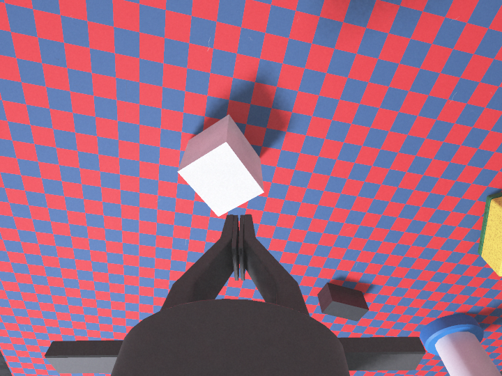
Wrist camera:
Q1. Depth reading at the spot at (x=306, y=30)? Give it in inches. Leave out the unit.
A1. 9.5

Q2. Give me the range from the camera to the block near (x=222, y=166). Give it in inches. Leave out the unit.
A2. 9.4

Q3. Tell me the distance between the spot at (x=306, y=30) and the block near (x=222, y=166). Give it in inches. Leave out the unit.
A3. 5.1

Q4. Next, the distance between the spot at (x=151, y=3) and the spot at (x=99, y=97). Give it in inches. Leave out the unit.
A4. 3.7

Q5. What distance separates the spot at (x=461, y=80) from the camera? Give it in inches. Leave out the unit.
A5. 10.5

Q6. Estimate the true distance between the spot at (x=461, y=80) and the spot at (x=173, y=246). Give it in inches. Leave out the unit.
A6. 13.6

